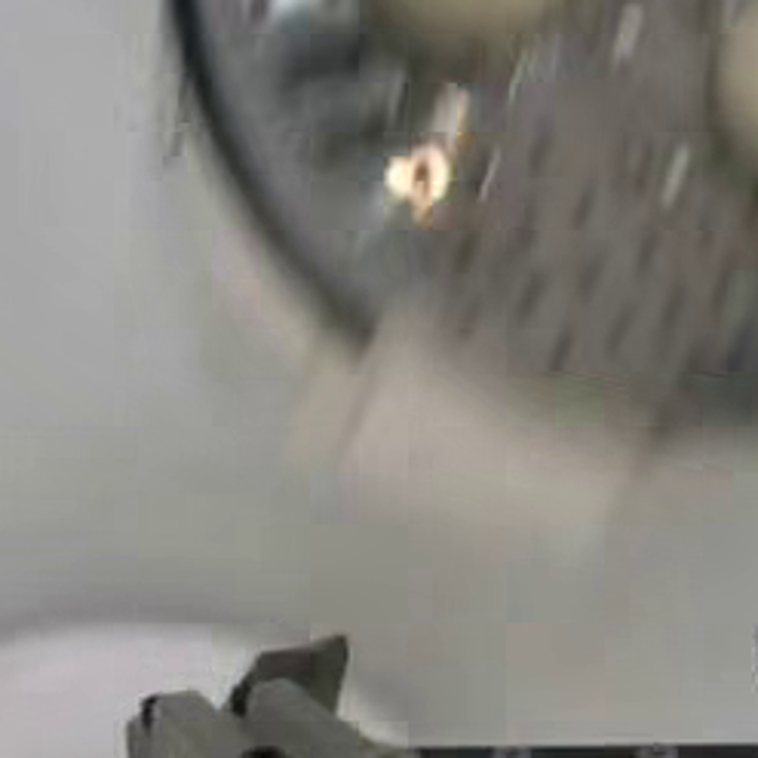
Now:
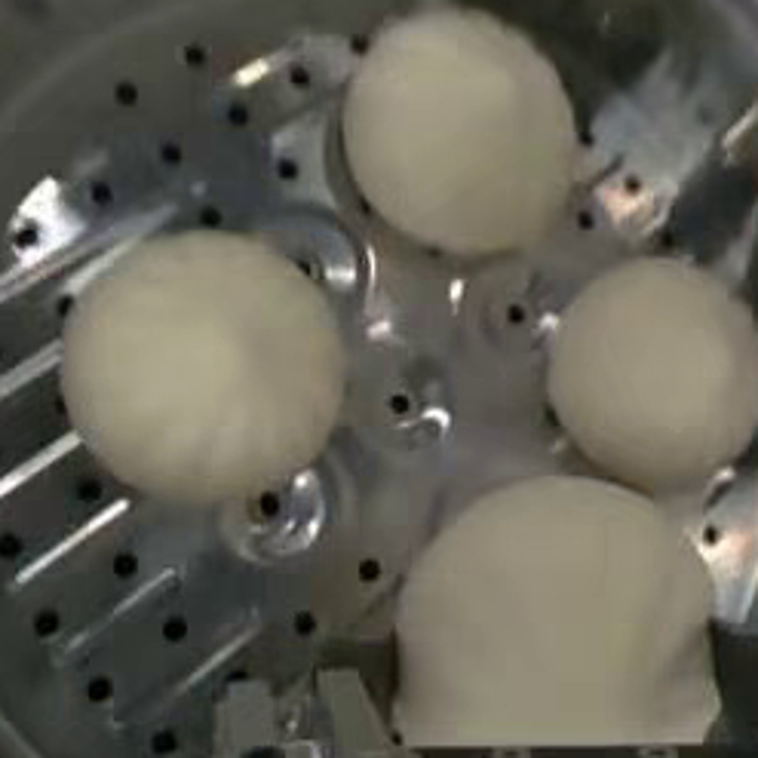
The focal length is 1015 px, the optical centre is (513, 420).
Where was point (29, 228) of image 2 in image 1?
out of view
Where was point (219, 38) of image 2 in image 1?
out of view
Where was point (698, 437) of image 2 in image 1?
out of view
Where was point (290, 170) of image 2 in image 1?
out of view
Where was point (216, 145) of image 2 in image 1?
out of view
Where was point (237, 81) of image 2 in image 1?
out of view
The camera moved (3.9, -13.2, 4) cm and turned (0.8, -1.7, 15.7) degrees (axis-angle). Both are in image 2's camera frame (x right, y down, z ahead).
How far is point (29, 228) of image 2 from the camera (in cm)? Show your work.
Same point in image 1: out of view, so can't triangulate
Depth ≈ 29.3 cm
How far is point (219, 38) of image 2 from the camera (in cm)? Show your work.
Same point in image 1: out of view, so can't triangulate
Depth ≈ 32.1 cm
